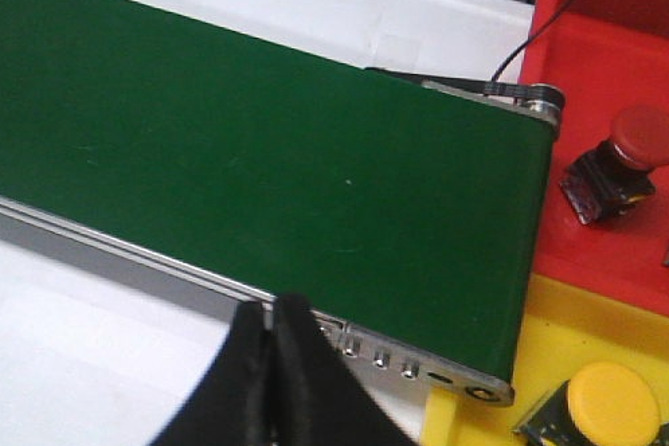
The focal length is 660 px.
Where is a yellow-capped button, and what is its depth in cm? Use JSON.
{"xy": [614, 413], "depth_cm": 28.2}
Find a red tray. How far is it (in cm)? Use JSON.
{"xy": [623, 50], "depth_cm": 48.4}
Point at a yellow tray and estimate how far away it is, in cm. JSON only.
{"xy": [575, 327], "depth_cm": 37.4}
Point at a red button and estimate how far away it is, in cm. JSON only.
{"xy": [648, 135], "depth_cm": 35.4}
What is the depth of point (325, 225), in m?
0.33
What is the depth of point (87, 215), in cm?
33.4
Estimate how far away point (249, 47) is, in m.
0.39
